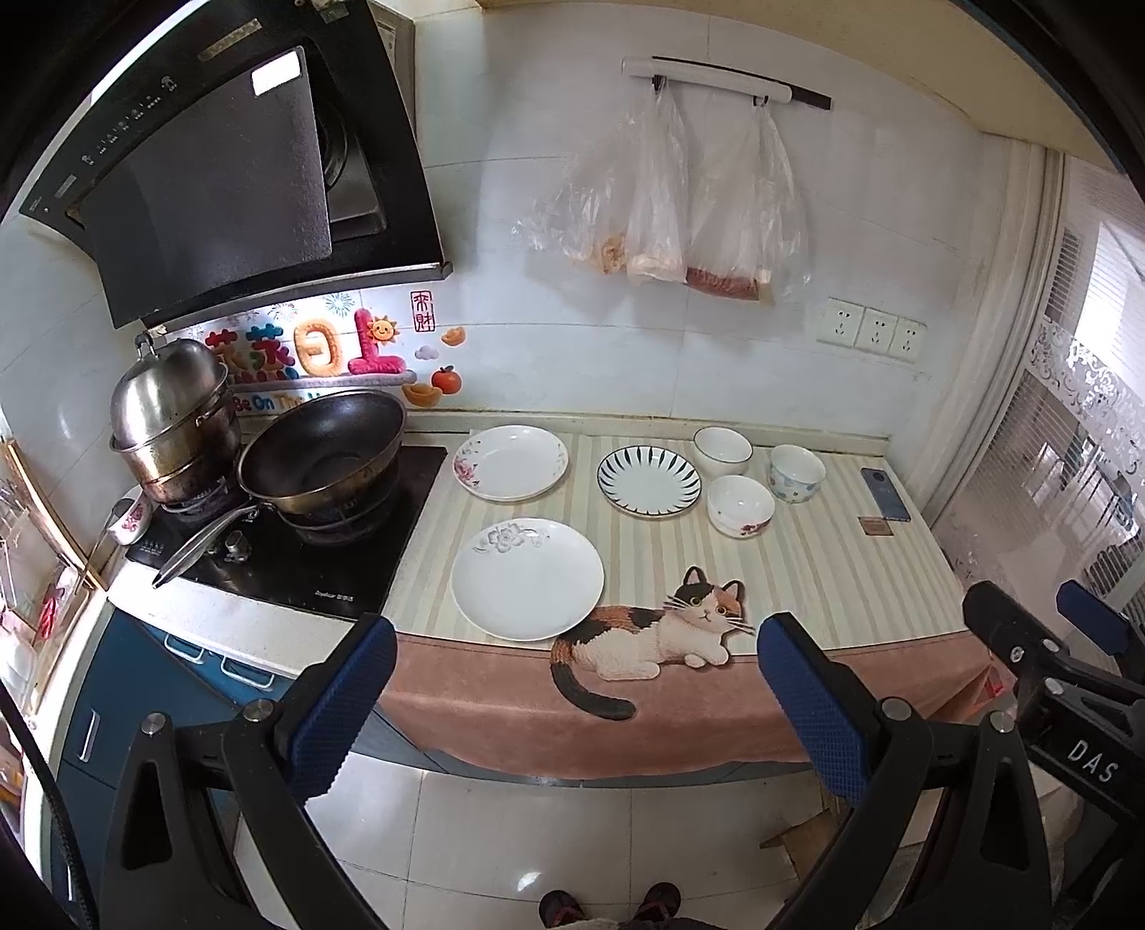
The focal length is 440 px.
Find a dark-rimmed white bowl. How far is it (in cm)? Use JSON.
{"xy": [723, 450], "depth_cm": 82.3}
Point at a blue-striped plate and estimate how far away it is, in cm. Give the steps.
Pixel: (650, 479)
Edges: (597, 482), (701, 482)
Span in pixels = 701 - 597 = 104 px
Real span ~ 19.1 cm
Distance = focal length * real span / span in pixels = 440 * 19.1 / 104 = 80.8 cm
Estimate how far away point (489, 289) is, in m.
0.711
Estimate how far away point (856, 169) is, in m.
0.484
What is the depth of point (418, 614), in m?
0.577
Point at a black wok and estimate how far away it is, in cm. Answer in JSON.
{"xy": [322, 454], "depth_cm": 72.0}
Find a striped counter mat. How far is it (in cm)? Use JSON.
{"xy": [822, 572], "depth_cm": 64.1}
